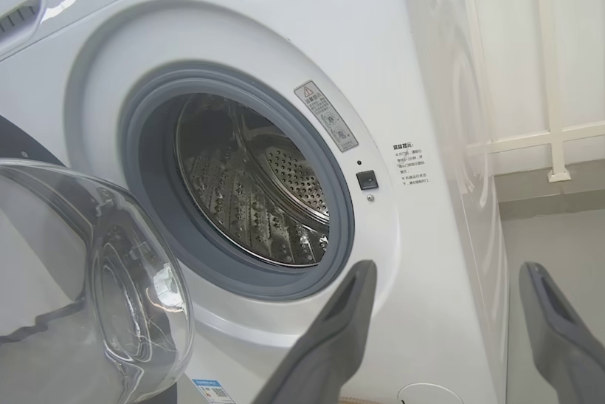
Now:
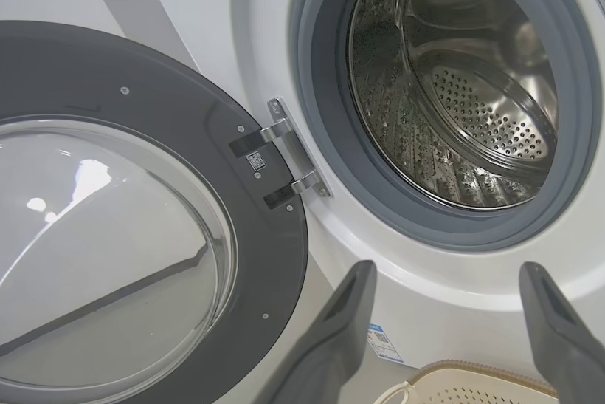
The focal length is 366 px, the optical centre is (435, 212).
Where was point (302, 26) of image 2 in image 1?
[130, 132]
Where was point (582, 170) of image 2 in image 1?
[348, 237]
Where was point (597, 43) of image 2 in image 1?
[339, 163]
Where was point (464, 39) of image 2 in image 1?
hidden
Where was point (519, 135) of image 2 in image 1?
hidden
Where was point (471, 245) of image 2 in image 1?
[287, 296]
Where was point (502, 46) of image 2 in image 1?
hidden
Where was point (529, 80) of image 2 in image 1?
hidden
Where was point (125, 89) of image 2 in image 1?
out of view
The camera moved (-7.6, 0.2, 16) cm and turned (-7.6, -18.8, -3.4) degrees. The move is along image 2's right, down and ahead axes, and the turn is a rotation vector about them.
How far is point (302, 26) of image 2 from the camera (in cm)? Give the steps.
Same point in image 1: (130, 132)
Lens distortion: too large to triangulate
Depth by eye ≈ 35.1 cm
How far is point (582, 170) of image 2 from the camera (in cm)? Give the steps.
Same point in image 1: (348, 237)
Lens distortion: small
Corrected for the turn = (348, 237) rotated by (7.6, 18.8, 3.4) degrees = (470, 186)
Disparity in x = 470 - 582 = -112 px
Pixels from centre = 470 - 435 = 35 px
Depth = (focal length · move right - pixels from centre · move ahead) / disparity = (366 · (-7.6) - 35 · 16) / (-112) = (-2781.6 - 560) / (-112) = -3341.6 / (-112) = 29.8 cm
